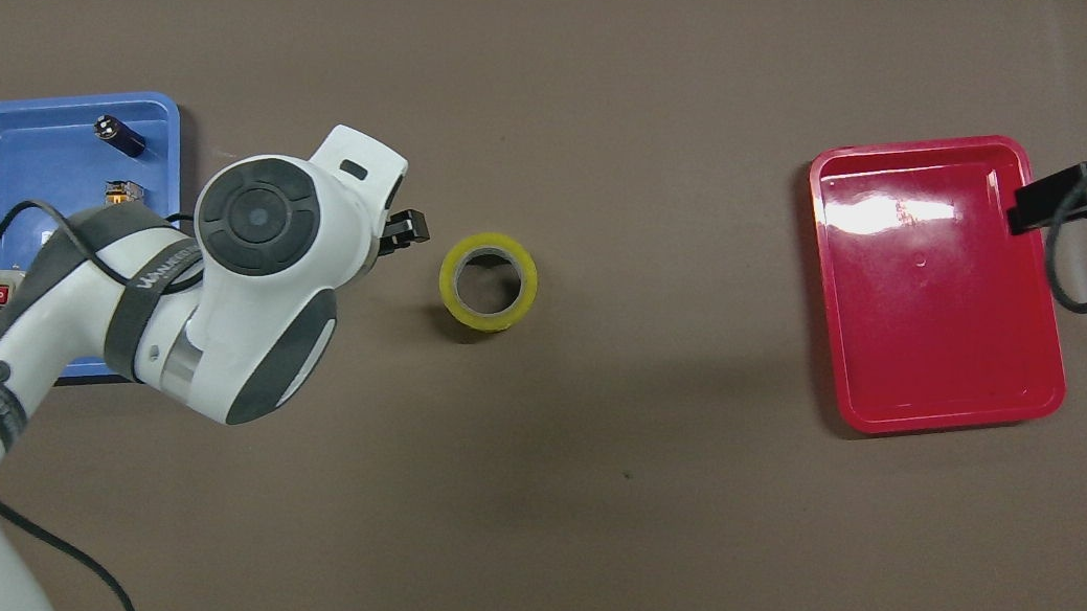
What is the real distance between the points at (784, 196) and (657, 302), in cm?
20.5
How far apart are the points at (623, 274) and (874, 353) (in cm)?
30.8
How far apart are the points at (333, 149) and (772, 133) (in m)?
0.576
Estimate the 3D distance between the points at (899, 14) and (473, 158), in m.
0.559
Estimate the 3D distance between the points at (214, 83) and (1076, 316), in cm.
106.4
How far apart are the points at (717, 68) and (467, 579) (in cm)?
68.2
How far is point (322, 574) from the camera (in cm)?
82.0
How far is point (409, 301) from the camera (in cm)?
85.3
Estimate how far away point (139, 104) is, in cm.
85.7
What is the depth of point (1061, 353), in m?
0.818
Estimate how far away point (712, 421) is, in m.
0.843
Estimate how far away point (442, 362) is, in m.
0.849
